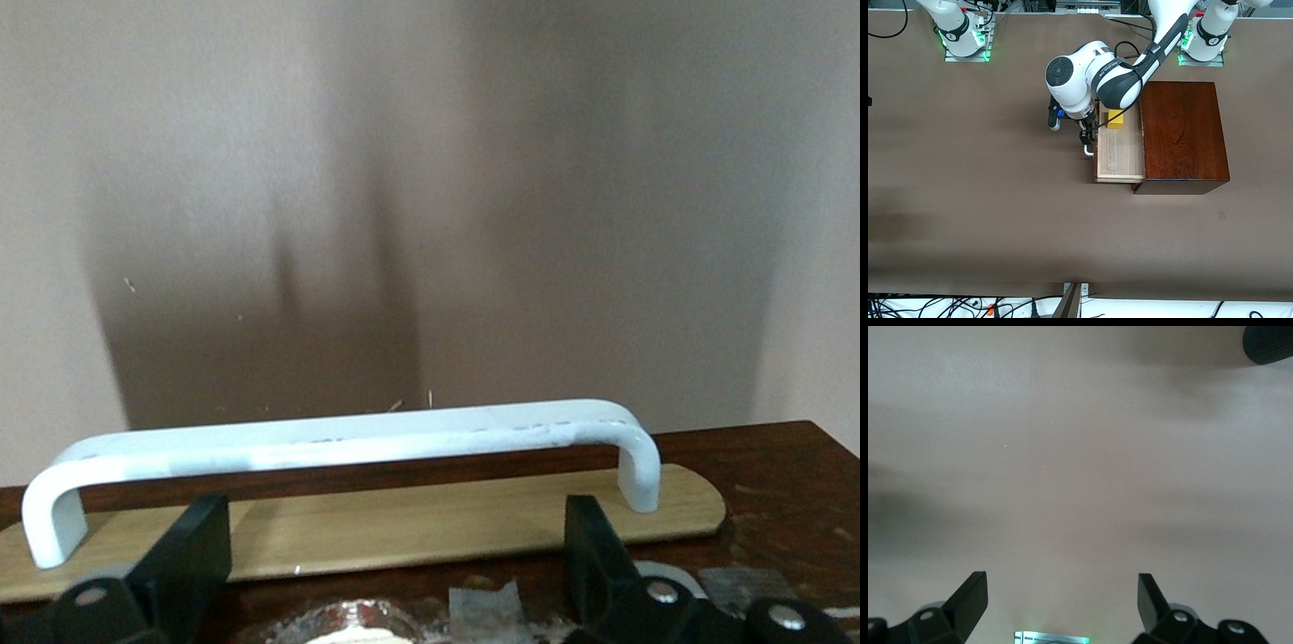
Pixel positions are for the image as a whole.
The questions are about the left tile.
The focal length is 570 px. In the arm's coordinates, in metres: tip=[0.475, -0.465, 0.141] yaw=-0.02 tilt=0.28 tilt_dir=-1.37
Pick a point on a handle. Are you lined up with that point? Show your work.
Handle: at (344, 445)
Where the gripper would land: (400, 512)
Gap right in the picture: about -0.014 m
Gap up in the picture: about 0.029 m
Picture right, in the arm's axes = (cos(yaw), sin(yaw)) = (cos(-0.02), sin(-0.02)) = (1.000, -0.020)
Picture up, in the arm's axes = (-sin(yaw), cos(yaw)) = (0.020, 1.000)
Move = gap right * picture right + gap up * picture up = -0.014 * (1.000, -0.020) + 0.029 * (0.020, 1.000) = (-0.013, 0.029) m
Target = tip + move = (0.475, -0.465) + (-0.013, 0.029) = (0.462, -0.436) m
Length of the move = sqrt((-0.013)^2 + 0.029^2) = 0.032 m
Lined up (within 0.02 m)? 0.032 >= 0.02, so no
